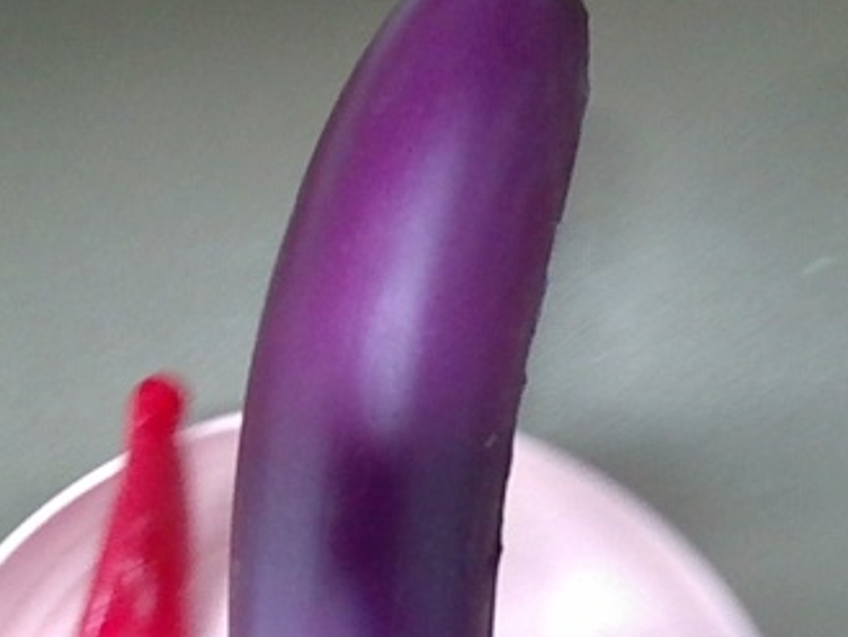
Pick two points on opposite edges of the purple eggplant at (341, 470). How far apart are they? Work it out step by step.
Real size ~ 3.4 cm
Edges: (239, 454), (502, 496)
Size in the image = sqrt((502 - 239)**2 + (496 - 454)**2) = 266 px
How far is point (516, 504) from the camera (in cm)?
22.4
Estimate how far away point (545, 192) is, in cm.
12.3
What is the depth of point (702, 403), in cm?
23.6
